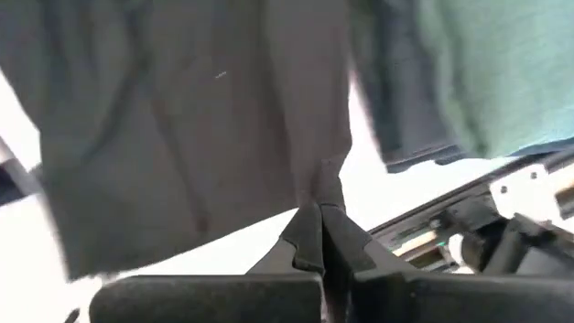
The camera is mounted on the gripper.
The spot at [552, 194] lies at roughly 31.5 centimetres from the camera.
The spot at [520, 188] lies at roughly 31.1 centimetres from the camera.
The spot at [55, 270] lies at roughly 30.7 centimetres from the camera.
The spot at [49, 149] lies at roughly 27.2 centimetres from the camera.
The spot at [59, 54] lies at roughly 26.3 centimetres from the camera.
